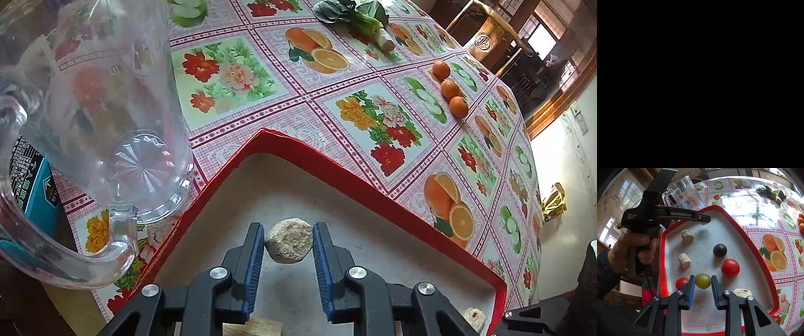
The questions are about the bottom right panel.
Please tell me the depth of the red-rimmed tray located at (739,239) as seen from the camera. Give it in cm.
That's 15.9 cm.

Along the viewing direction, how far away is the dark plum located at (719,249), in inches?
I'd estimate 5.8 in.

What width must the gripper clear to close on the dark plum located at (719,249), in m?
Maybe 0.028 m.

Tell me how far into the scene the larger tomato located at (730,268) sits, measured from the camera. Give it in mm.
Its depth is about 121 mm.

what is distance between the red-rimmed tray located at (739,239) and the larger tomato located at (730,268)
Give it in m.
Just about 0.078 m.

